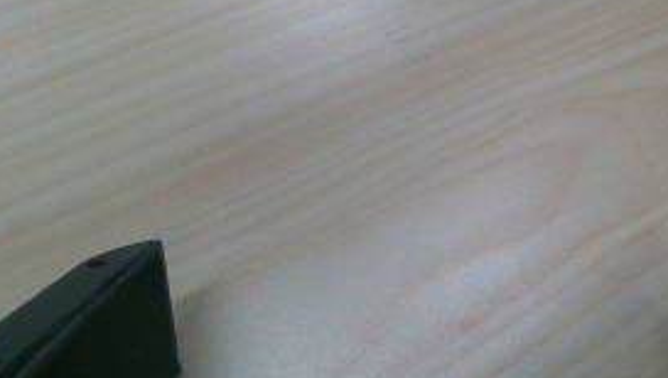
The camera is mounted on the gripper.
Ranking the spot at column 165, row 330 and the spot at column 625, row 28 by depth, the farther comes out as the spot at column 625, row 28.
The image puts the spot at column 114, row 45 at a depth of 16.0 cm.
The distance of the spot at column 625, row 28 from the spot at column 165, row 330 is about 15.2 cm.
The depth at the spot at column 38, row 60 is 15.8 cm.
